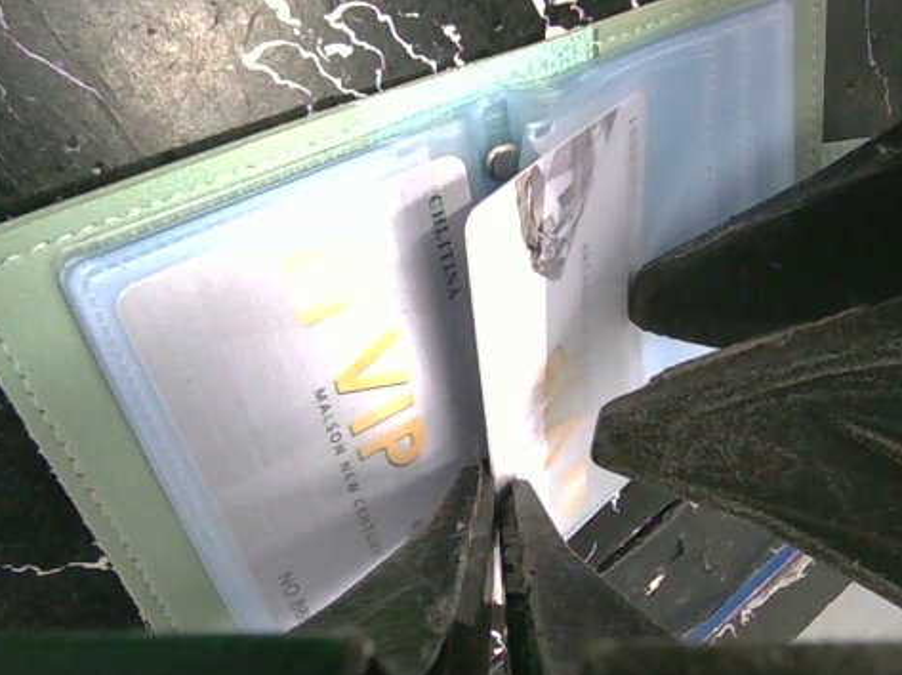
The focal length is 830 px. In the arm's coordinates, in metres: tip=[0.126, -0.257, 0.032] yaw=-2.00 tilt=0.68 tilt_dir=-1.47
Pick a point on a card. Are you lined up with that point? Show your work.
Card: at (553, 227)
Where the gripper would land if lowered straight down: (459, 453)
Gap right in the image ≈ 0.017 m
Gap up in the image ≈ 0.042 m
Image right, in the arm's axes = (cos(yaw), sin(yaw)) = (cos(-2.00), sin(-2.00)) = (-0.416, -0.909)
Image up, in the arm's axes = (-sin(yaw), cos(yaw)) = (0.909, -0.416)
Move = gap right · image right + gap up · image up = 0.017 · (-0.416, -0.909) + 0.042 · (0.909, -0.416) = (0.031, -0.033) m
Goal = tip + move = (0.126, -0.257) + (0.031, -0.033) = (0.157, -0.290) m
Distance to move = √(0.031² + (-0.033)²) = 0.045 m
Lined up (within 0.02 m)? 0.045 ≥ 0.02, so no
